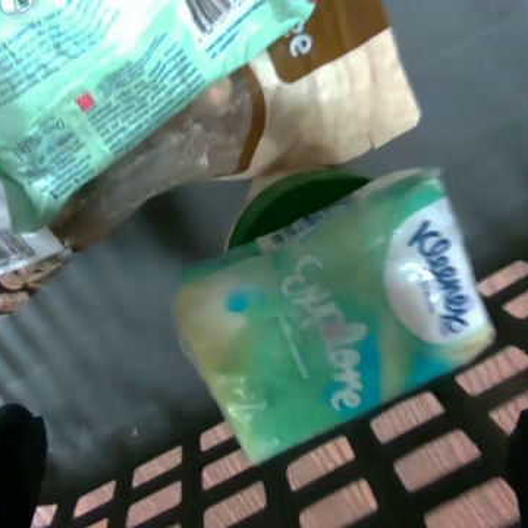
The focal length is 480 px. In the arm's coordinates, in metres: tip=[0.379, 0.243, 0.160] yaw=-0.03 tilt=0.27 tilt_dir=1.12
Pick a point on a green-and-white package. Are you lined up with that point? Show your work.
Green-and-white package: pixel (333, 314)
Going straight down, the gripper lands at: (250, 377)
Offset right in the image ≈ 0.022 m
Offset up in the image ≈ 0.016 m
Image right, in the arm's axes = (cos(yaw), sin(yaw)) = (cos(-0.03), sin(-0.03)) = (1.000, -0.030)
Image up, in the arm's axes = (-sin(yaw), cos(yaw)) = (0.030, 1.000)
Move = offset right · image right + offset up · image up = 0.022 · (1.000, -0.030) + 0.016 · (0.030, 1.000) = (0.022, 0.015) m
New position = tip + move = (0.379, 0.243) + (0.022, 0.015) = (0.401, 0.258) m
Distance to move = √(0.022² + 0.015²) = 0.027 m
Lined up (within 0.02 m)? 0.027 ≥ 0.02, so no
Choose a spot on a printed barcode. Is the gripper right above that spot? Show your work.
Printed barcode: pixel (2, 248)
Going straight down, the gripper lands at: (250, 377)
Offset right in the image ≈ -0.091 m
Offset up in the image ≈ 0.019 m
Image right, in the arm's axes = (cos(yaw), sin(yaw)) = (cos(-0.03), sin(-0.03)) = (1.000, -0.030)
Image up, in the arm's axes = (-sin(yaw), cos(yaw)) = (0.030, 1.000)
Move = offset right · image right + offset up · image up = -0.091 · (1.000, -0.030) + 0.019 · (0.030, 1.000) = (-0.090, 0.022) m
New position = tip + move = (0.379, 0.243) + (-0.090, 0.022) = (0.289, 0.265) m
Distance to move = √((-0.090)² + 0.022²) = 0.093 m
Lined up (within 0.02 m)? 0.093 ≥ 0.02, so no
